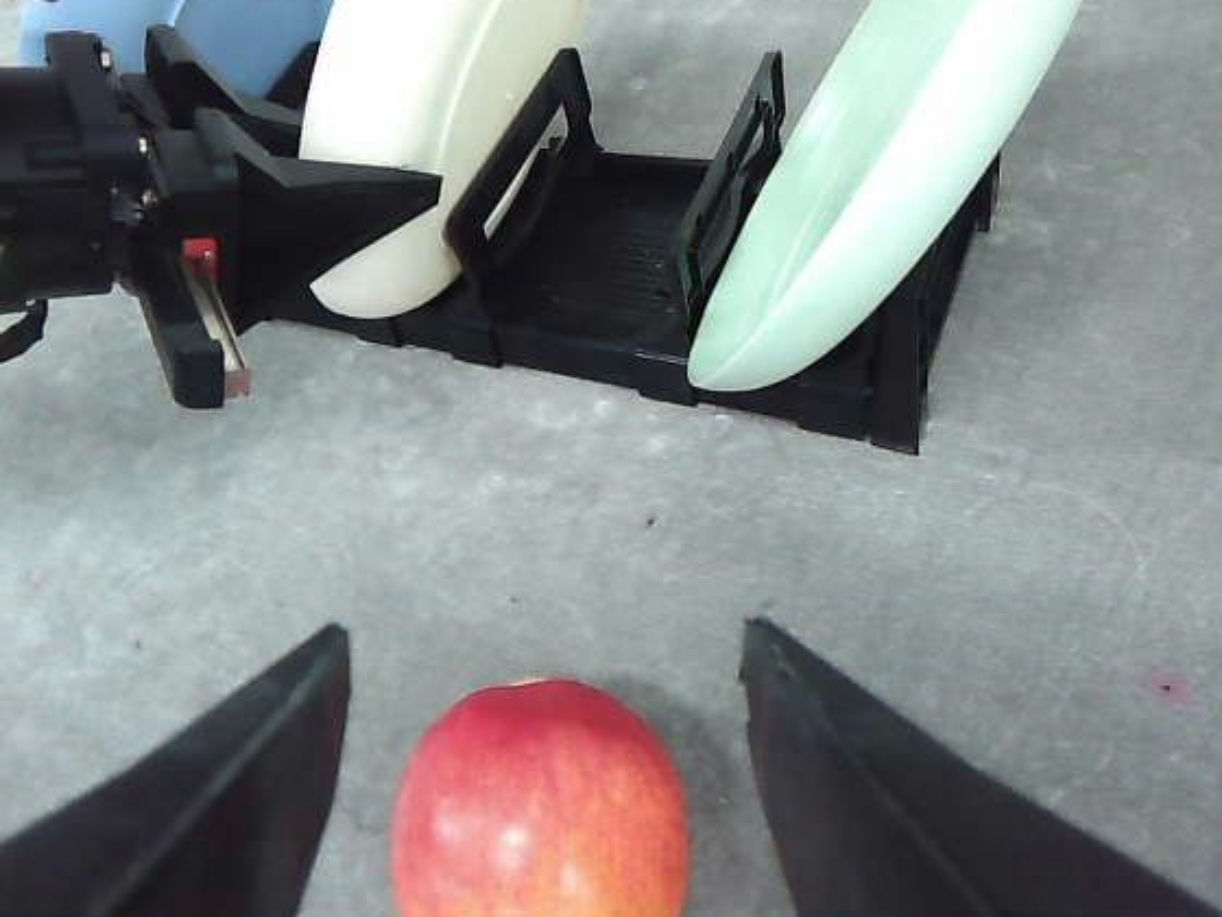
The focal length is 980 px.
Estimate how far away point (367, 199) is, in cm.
30.5
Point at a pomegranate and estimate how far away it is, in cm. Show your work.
Pixel: (540, 813)
Opposite edges: (393, 811), (688, 811)
Size in pixels = 688 - 393 = 295 px
Real size ≈ 7.6 cm
Distance from the camera = focal length · real size / size in pixels = 980 · 7.6 / 295 = 25.2 cm
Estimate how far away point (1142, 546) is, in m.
0.29
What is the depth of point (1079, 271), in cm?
35.7
